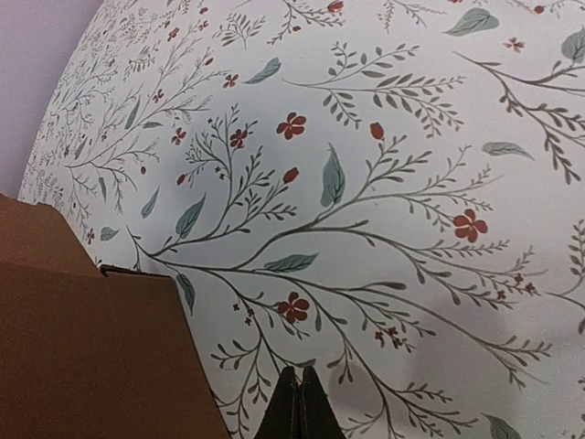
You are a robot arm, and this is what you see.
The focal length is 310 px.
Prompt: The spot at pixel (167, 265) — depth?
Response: 189 mm

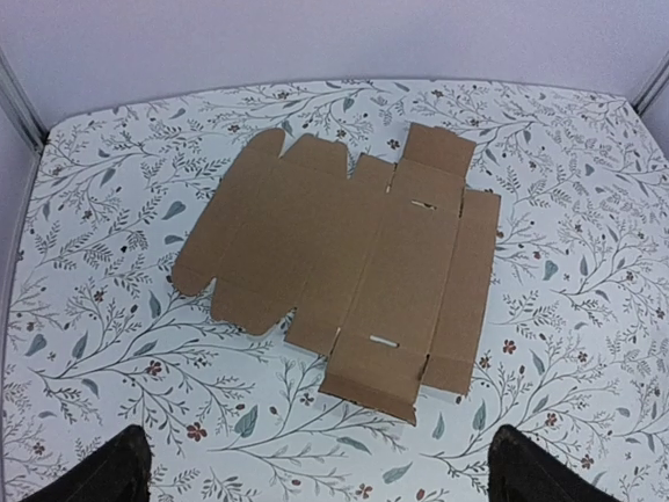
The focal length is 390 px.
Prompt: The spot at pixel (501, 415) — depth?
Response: 358 mm

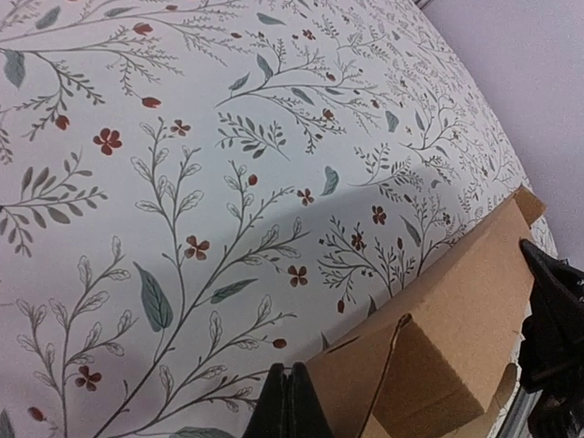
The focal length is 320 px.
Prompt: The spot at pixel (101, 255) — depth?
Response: 136 mm

